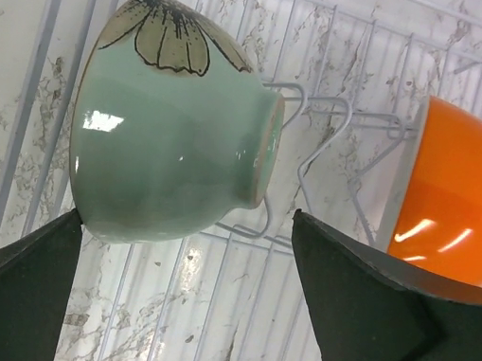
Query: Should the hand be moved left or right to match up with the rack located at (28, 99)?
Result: left
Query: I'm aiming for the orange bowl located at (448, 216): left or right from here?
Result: right
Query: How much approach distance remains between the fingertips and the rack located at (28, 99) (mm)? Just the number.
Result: 116
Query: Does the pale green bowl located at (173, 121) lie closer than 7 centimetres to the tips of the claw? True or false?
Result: True
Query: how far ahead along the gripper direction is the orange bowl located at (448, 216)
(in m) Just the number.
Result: 0.007
